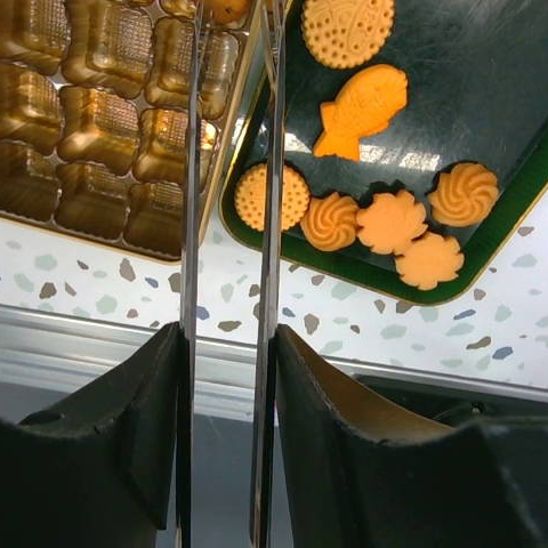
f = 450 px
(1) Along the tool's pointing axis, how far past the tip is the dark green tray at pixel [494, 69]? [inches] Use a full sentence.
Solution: The forward distance from the fingertips along the tool axis to the dark green tray at pixel [494, 69] is 6.8in.
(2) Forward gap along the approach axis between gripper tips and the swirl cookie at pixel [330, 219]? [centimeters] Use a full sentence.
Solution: The gripper's remaining advance to be level with the swirl cookie at pixel [330, 219] is 13.8cm.
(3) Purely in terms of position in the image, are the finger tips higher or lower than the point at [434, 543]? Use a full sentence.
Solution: The finger tips are higher in the image.
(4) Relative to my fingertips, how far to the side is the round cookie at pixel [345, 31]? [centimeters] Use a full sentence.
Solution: Laterally, the round cookie at pixel [345, 31] lies away from the gripper tips by 6.2cm to the right.
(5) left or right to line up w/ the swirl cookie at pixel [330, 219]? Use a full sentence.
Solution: To bring the tool in line with the swirl cookie at pixel [330, 219], nudge it right.
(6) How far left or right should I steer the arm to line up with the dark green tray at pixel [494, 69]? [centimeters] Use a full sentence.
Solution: The left/right displacement of the dark green tray at pixel [494, 69] relative to the tool tip is 15.1cm to the right.
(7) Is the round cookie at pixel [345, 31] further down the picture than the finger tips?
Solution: No.
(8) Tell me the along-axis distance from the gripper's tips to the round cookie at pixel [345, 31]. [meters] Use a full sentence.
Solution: Looking down the gripper's axis, the fingertips are behind the round cookie at pixel [345, 31] by 0.173m.
